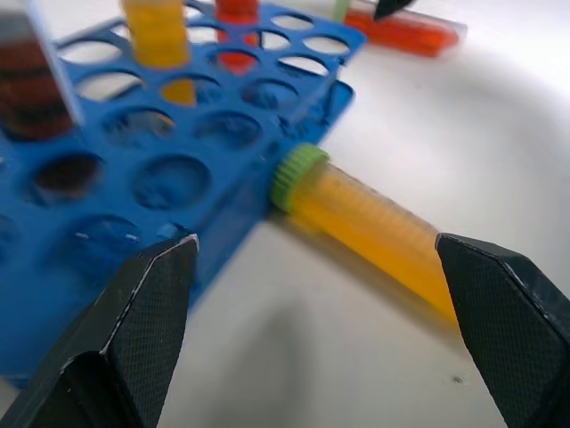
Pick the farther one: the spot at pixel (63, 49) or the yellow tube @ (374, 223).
That's the spot at pixel (63, 49).
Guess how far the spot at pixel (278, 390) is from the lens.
About 12.3cm from the camera.
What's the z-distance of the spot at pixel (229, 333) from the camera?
It's roughly 13.5cm from the lens.
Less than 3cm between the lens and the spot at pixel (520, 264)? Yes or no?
No.
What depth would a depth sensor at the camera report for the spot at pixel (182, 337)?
Maybe 8.6cm.
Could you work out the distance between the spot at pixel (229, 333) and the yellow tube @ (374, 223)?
About 7.4cm apart.
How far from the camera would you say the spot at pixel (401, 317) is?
It's about 14.6cm away.
